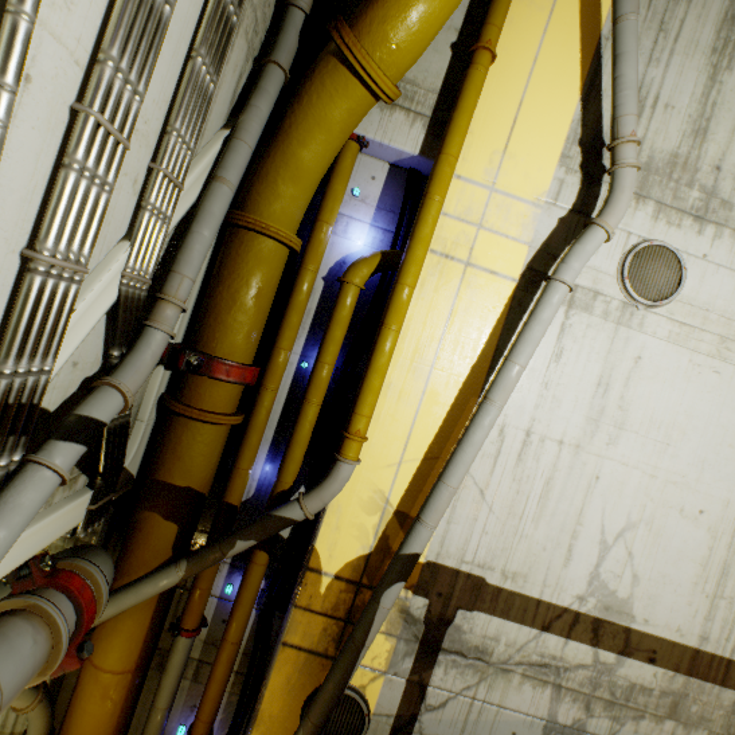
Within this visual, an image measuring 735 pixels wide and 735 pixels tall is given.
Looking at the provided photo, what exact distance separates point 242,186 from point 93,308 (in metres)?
3.04

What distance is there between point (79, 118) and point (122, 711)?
6.06 meters

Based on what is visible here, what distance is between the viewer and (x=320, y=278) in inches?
215

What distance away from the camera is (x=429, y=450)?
5.23 m

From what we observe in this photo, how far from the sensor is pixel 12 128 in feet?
6.46

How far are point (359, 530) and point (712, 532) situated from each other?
4.40 metres

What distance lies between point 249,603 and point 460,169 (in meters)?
5.76

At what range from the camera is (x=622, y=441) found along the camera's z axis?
5415 millimetres

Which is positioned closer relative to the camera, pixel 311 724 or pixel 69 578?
pixel 69 578

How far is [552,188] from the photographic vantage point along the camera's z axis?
17.0 feet

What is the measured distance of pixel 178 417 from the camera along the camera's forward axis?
15.6ft

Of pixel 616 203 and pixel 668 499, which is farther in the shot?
pixel 668 499

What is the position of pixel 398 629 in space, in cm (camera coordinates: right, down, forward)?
(36, 314, 532)

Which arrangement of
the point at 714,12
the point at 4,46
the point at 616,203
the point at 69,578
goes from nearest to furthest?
the point at 4,46 → the point at 69,578 → the point at 616,203 → the point at 714,12

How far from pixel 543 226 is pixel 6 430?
17.9ft

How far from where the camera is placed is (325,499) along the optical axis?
15.6 ft

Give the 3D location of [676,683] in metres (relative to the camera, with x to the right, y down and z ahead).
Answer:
(3.84, 3.91, 5.63)

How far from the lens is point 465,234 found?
202 inches

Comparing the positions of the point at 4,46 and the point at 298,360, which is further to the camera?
the point at 298,360

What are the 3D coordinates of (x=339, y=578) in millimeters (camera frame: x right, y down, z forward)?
(-346, 2506, 5228)

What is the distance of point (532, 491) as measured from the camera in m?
5.36

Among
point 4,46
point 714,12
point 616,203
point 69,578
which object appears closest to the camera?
point 4,46

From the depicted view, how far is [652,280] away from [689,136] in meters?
1.84
